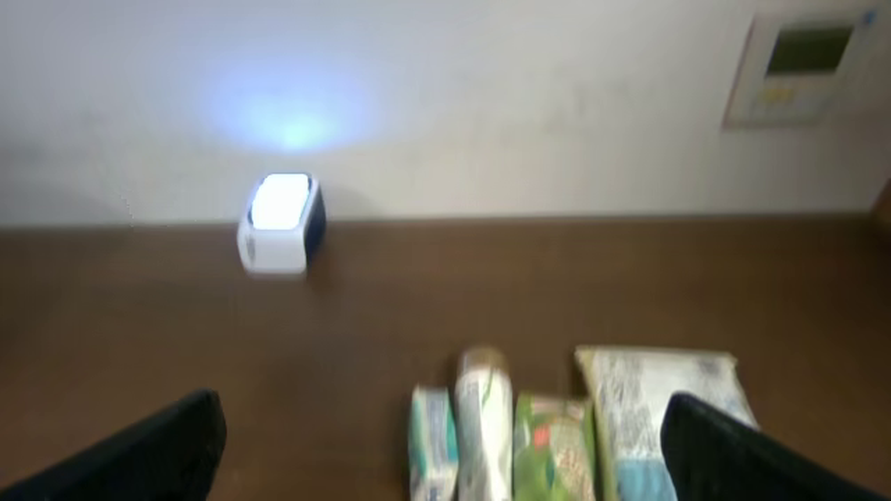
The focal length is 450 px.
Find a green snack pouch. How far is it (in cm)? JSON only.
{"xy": [554, 422], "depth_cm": 33.5}
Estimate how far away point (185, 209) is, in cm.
71.6
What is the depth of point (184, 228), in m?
0.717
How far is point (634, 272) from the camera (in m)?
0.563
